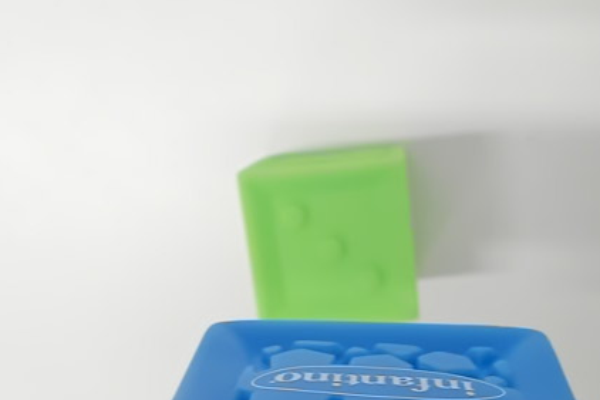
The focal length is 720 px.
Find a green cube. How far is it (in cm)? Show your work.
Pixel: (329, 225)
Edge pixels: (249, 245), (412, 231)
Span in the image = sqrt((412 - 249)^2 + (245 - 231)^2) = 164 px
True span ≈ 5.4 cm
Depth = focal length * true span / span in the image = 720 * 5.4 / 164 = 23.7 cm
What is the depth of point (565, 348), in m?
0.300
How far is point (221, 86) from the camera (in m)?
0.272
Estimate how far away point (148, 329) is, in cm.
29.9
